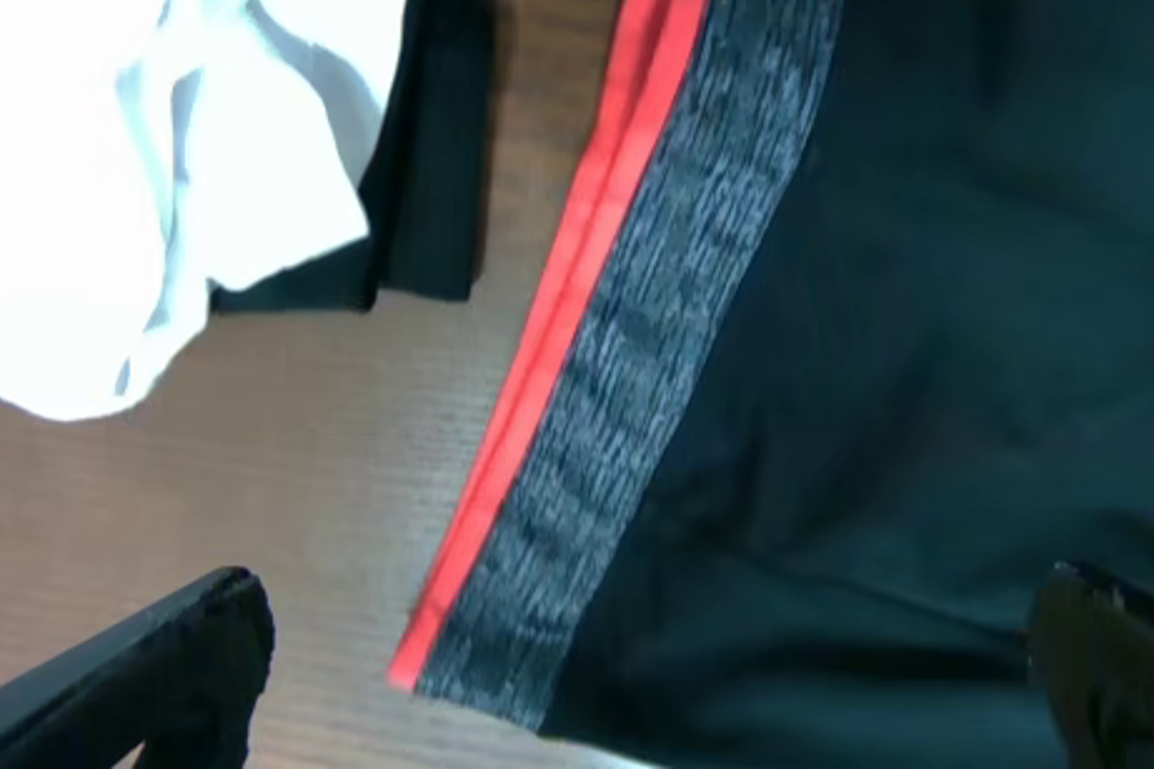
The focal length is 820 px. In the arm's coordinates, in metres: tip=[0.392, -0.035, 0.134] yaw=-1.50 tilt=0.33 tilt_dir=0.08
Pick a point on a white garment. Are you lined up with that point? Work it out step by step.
White garment: pixel (86, 3)
Where the gripper would land: (652, 372)
Gap right in the picture ≈ -0.103 m
Gap up in the picture ≈ 0.083 m
Picture right, in the arm's axes = (cos(yaw), sin(yaw)) = (cos(-1.50), sin(-1.50)) = (0.071, -0.997)
Picture up, in the arm's axes = (-sin(yaw), cos(yaw)) = (0.997, 0.071)
Move = gap right × picture right + gap up × picture up = -0.103 × (0.071, -0.997) + 0.083 × (0.997, 0.071) = (0.075, 0.109) m
Goal = tip + move = (0.392, -0.035) + (0.075, 0.109) = (0.467, 0.074) m
Distance to move = √(0.075² + 0.109²) = 0.132 m
Lined up (within 0.02 m)? 0.132 ≥ 0.02, so no
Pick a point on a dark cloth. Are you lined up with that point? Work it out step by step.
Dark cloth: pixel (421, 191)
Where the gripper would land: (652, 372)
Gap right in the picture ≈ -0.060 m
Gap up in the picture ≈ 0.050 m
Picture right, in the arm's axes = (cos(yaw), sin(yaw)) = (cos(-1.50), sin(-1.50)) = (0.071, -0.997)
Picture up, in the arm's axes = (-sin(yaw), cos(yaw)) = (0.997, 0.071)
Move = gap right × picture right + gap up × picture up = -0.060 × (0.071, -0.997) + 0.050 × (0.997, 0.071) = (0.046, 0.063) m
Goal = tip + move = (0.392, -0.035) + (0.046, 0.063) = (0.438, 0.028) m
Distance to move = √(0.046² + 0.063²) = 0.078 m
Lined up (within 0.02 m)? 0.078 ≥ 0.02, so no
